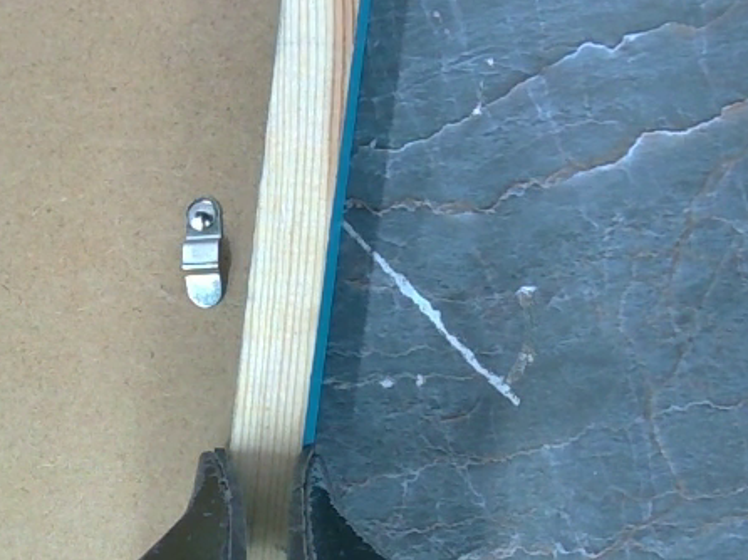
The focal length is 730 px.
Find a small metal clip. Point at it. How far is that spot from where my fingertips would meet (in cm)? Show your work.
Where the fingertips would meet: pixel (271, 469), depth ≈ 15.0 cm
Small metal clip: pixel (202, 260), depth ≈ 15.4 cm
Forward = object depth - fingertip depth = 15.4 - 15.0 = 0.4 cm
Right of the fingertips ≈ -1.5 cm
Down from the fingertips ≈ -4.4 cm
Total distance = √(forward² + right² + down²) = √(0.4² + (-1.5)² + (-4.4)²) = 4.7 cm
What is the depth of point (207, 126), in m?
0.15
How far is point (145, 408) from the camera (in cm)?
16.1
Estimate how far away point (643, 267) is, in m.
0.15
